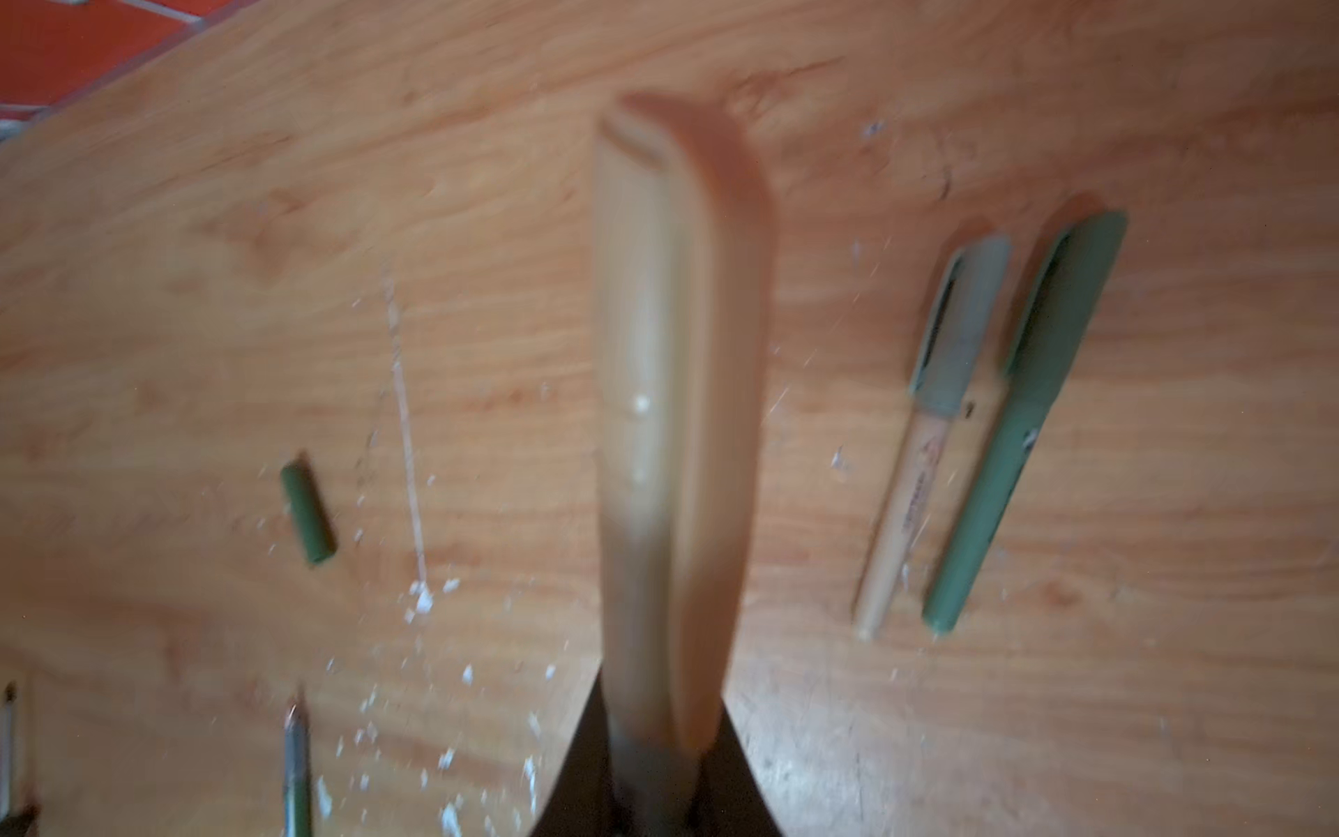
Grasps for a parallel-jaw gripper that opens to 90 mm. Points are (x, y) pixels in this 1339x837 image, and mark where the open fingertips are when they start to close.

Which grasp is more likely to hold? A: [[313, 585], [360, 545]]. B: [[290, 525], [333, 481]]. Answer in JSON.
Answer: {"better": "B", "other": "slips"}

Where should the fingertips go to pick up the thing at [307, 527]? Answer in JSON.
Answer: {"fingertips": [[289, 531], [342, 492]]}

